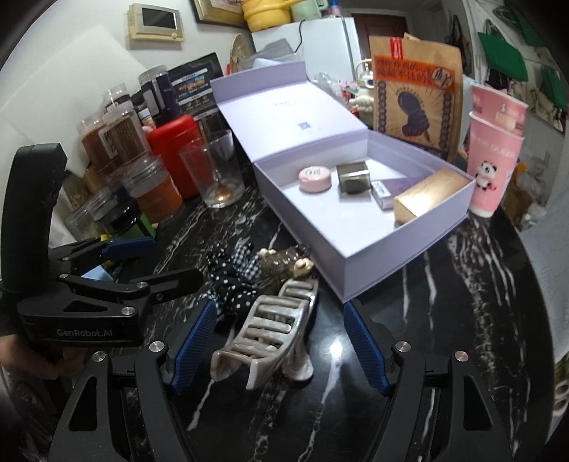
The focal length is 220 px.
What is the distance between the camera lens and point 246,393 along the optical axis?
144 millimetres

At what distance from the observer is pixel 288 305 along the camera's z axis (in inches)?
5.49

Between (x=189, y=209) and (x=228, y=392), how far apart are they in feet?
1.036

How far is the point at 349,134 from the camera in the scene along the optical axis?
1.087 ft

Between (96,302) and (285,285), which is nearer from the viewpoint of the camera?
(96,302)

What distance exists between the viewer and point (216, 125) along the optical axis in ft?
1.368

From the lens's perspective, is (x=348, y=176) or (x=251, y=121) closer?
(x=348, y=176)

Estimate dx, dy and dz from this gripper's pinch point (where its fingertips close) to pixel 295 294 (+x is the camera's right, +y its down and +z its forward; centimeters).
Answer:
(1.1, 0.5, 4.5)

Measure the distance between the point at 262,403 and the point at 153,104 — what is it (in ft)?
1.479

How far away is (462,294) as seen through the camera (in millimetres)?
154

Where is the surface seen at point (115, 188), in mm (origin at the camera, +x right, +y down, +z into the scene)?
(-301, -99, 307)

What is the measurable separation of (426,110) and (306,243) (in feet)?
0.962

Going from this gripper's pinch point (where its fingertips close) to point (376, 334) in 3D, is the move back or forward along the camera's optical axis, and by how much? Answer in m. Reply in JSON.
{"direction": "back", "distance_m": 0.045}

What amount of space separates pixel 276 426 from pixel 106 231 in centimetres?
35.0

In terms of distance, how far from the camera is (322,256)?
0.191 meters

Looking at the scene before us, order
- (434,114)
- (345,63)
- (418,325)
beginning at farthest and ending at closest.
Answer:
(345,63) → (434,114) → (418,325)

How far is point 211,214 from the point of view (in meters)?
0.341

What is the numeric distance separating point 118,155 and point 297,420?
0.431 metres

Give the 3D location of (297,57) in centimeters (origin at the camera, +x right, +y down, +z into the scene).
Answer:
(5.2, -56.7, 49.2)

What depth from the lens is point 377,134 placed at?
0.321 metres

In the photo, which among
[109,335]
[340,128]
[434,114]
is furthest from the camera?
[340,128]

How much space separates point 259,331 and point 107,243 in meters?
0.162

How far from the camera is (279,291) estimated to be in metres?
0.181

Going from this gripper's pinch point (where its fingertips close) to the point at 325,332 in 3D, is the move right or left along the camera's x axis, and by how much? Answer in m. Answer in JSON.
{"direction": "right", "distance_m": 0.037}

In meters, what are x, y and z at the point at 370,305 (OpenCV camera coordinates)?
(0.080, 0.056, 0.179)

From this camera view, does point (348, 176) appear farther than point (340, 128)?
No

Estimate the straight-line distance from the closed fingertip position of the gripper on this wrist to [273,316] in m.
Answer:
0.014
